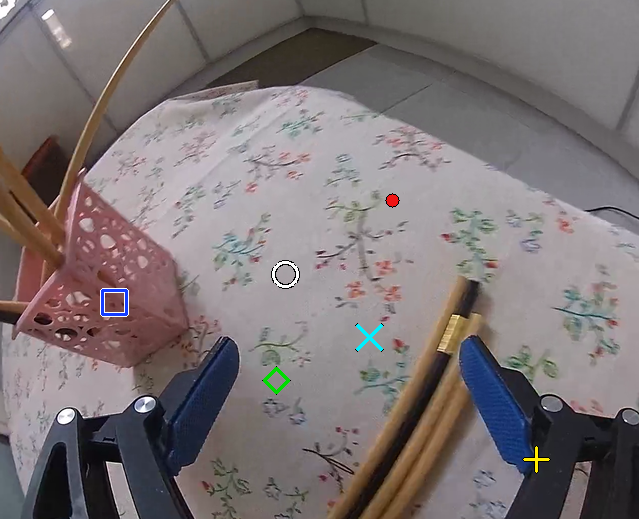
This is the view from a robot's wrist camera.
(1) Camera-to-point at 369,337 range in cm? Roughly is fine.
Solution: The depth is 15 centimetres.
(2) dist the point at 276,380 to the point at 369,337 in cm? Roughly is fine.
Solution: roughly 5 centimetres
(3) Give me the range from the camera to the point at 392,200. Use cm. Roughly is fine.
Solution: Roughly 19 centimetres.
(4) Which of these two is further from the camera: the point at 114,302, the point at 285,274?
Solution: My answer is the point at 285,274.
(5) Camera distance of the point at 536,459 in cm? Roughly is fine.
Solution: Depth: 5 centimetres.
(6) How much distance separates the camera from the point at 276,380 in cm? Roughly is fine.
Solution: Depth: 16 centimetres.
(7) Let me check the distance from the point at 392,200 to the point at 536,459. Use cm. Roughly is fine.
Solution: ~16 centimetres
